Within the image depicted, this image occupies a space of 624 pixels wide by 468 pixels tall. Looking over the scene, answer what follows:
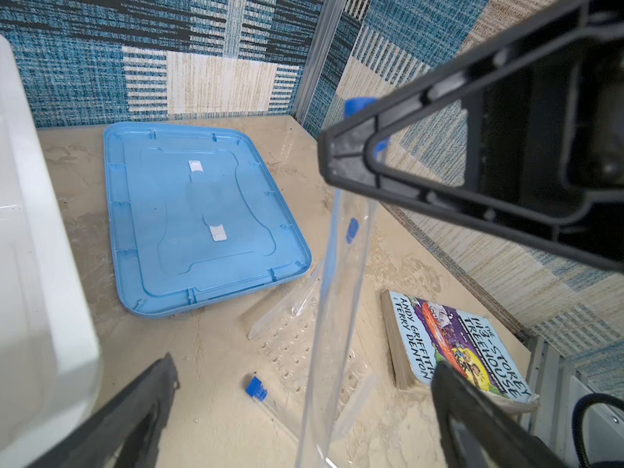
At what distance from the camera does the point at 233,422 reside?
25.4cm

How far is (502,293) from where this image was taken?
0.540 meters

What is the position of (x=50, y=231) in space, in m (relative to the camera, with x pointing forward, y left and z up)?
(0.128, 0.132, 0.001)

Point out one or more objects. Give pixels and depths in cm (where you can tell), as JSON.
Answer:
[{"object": "clear plastic rack", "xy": [291, 335]}, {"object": "pale blue plastic lid", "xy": [203, 203], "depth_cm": 39.3}]

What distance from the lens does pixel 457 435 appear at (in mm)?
84

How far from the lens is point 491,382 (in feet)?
1.195

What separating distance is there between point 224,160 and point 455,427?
0.477 m

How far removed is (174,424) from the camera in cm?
23.6

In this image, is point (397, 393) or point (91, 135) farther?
point (91, 135)

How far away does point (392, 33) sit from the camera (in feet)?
1.737

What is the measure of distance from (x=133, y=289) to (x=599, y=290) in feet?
2.225

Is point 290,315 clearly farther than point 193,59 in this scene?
No

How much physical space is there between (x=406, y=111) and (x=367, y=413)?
0.327 m

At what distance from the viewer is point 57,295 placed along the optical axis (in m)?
0.113

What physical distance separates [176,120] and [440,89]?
0.600 metres

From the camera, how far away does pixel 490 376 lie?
14.65 inches

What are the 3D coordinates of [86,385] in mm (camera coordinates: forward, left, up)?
(100, 87, -55)

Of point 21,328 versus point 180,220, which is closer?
point 21,328
